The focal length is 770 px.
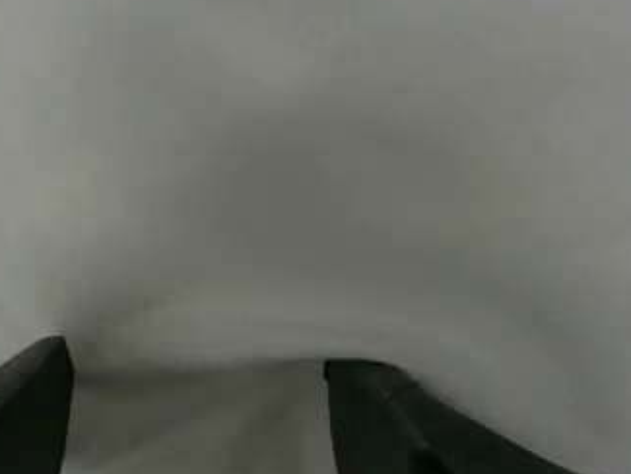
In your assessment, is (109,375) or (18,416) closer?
(18,416)

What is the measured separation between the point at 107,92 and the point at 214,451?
77 mm

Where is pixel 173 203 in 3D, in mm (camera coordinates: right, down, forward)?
(-28, -7, 147)

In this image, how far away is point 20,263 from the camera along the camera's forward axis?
0.159 metres

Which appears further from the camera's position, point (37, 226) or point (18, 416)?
point (37, 226)

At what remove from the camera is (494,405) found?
0.131 meters

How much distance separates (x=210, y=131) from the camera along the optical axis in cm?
14.5

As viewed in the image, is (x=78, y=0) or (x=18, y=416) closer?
(x=18, y=416)

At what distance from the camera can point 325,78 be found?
0.451ft

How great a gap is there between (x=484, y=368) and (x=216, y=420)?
55 mm

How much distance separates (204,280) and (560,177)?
0.066 meters

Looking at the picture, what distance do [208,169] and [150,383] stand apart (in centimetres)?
4.6

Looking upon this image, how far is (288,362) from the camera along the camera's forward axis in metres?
0.146

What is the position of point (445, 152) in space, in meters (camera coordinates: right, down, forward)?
(0.021, -0.014, 0.131)

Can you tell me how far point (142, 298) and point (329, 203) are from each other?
0.043 metres

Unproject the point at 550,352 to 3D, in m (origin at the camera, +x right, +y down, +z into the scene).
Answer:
(0.038, 0.019, 0.128)

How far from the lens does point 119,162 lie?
15.2 cm

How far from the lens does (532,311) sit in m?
0.129

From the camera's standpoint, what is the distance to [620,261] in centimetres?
12.3

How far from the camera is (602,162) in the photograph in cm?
12.3

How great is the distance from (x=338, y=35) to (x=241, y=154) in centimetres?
2.8
